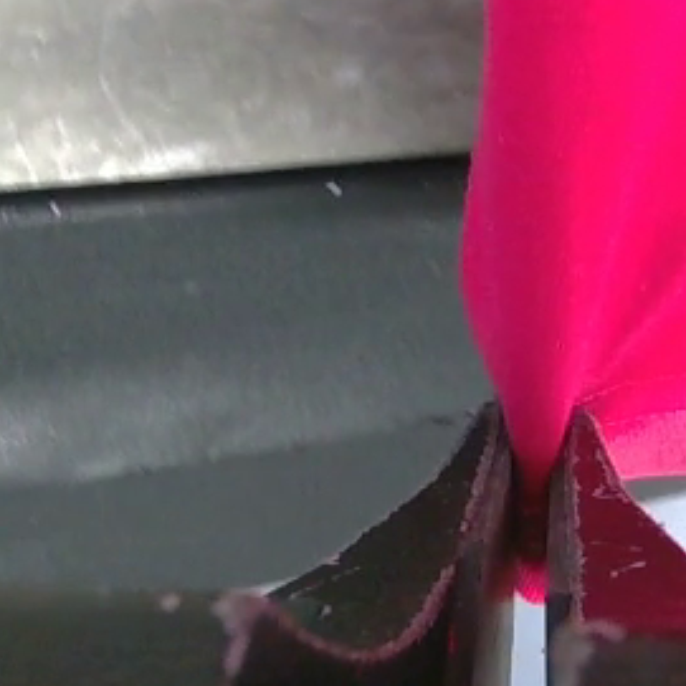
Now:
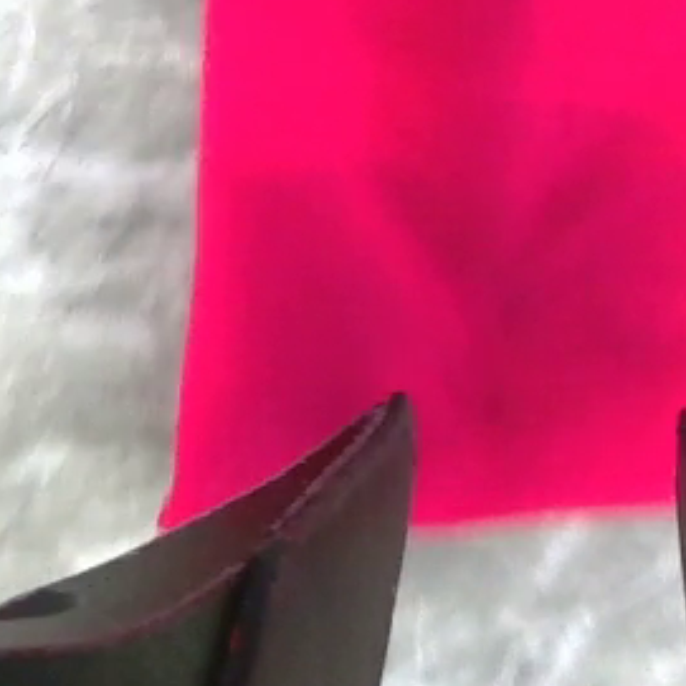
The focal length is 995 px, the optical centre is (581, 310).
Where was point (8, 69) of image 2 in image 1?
out of view
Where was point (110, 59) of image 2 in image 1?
out of view
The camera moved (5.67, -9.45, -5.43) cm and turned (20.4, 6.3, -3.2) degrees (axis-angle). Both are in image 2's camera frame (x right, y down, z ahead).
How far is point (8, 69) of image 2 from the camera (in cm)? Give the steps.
Same point in image 1: out of view, so can't triangulate
Depth ≈ 12.8 cm
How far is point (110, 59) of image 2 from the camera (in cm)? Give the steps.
Same point in image 1: out of view, so can't triangulate
Depth ≈ 13.2 cm
